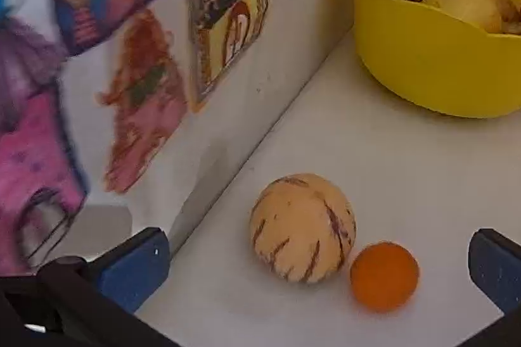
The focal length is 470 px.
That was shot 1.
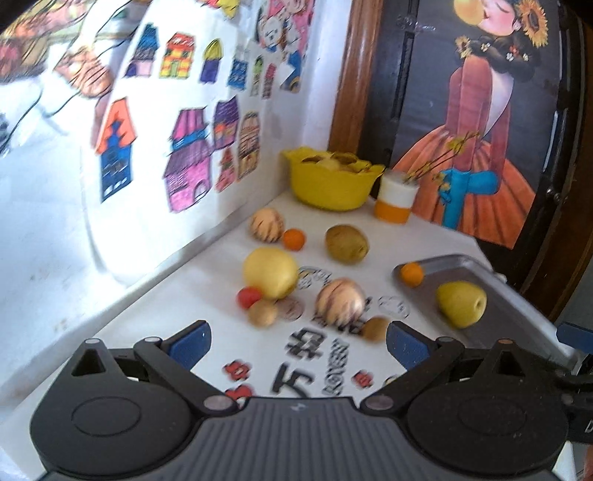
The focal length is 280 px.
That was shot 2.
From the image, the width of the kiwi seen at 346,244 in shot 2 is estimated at 6 centimeters.
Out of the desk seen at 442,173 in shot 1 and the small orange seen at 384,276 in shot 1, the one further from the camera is the desk.
